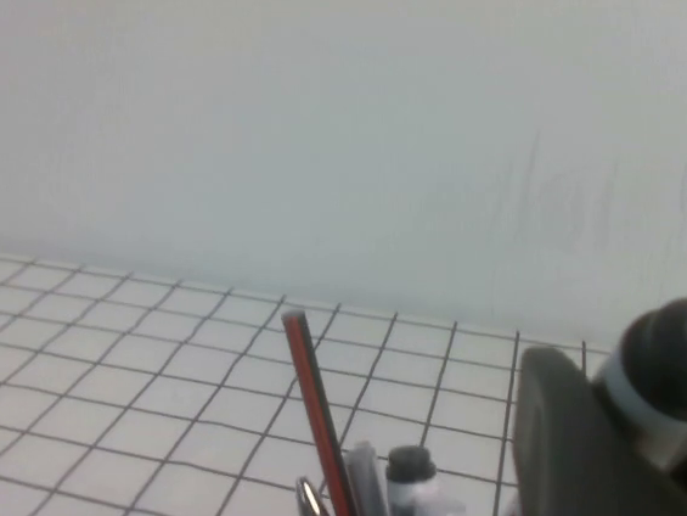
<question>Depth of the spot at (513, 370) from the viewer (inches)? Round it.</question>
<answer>About 21in.</answer>
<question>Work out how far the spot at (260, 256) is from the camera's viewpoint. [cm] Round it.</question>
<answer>About 61cm.</answer>
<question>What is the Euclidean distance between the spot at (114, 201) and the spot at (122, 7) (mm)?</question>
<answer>About 163mm.</answer>
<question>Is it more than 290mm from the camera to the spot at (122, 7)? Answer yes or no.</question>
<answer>Yes.</answer>
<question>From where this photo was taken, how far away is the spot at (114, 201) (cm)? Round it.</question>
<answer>About 63cm.</answer>
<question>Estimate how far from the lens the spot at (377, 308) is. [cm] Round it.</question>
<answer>About 61cm.</answer>
